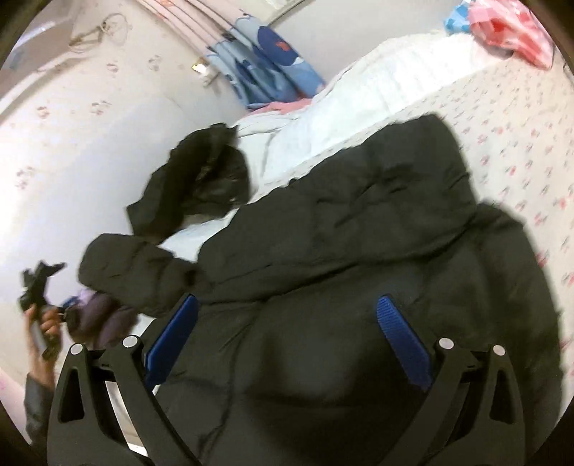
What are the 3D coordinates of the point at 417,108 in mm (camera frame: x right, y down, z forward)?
(303, -293, 376)

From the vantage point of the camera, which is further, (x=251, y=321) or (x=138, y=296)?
(x=138, y=296)

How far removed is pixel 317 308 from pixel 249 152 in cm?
69.3

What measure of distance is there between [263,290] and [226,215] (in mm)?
503

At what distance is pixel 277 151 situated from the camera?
726 millimetres

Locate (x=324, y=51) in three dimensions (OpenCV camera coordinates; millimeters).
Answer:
(171, -786, 684)

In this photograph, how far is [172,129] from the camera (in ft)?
3.49

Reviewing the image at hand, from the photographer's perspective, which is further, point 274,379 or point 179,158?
point 179,158

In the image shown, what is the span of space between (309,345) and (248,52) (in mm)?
1016

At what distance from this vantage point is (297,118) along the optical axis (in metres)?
0.77

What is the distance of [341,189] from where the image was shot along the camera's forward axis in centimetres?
32.0

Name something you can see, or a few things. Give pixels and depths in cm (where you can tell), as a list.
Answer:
- bed (520,118)
- sleeve (140,269): 44.9 cm
- hood (201,176): 69.7 cm
- blue patterned cloth (266,65): 70.5 cm
- white duvet (359,104): 52.4 cm

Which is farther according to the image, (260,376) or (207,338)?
(207,338)

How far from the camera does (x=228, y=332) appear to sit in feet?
0.87

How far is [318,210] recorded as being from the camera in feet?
1.10

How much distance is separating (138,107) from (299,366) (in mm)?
1432

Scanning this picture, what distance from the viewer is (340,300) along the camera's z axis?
201 millimetres

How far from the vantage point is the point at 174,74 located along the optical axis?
2.987 ft
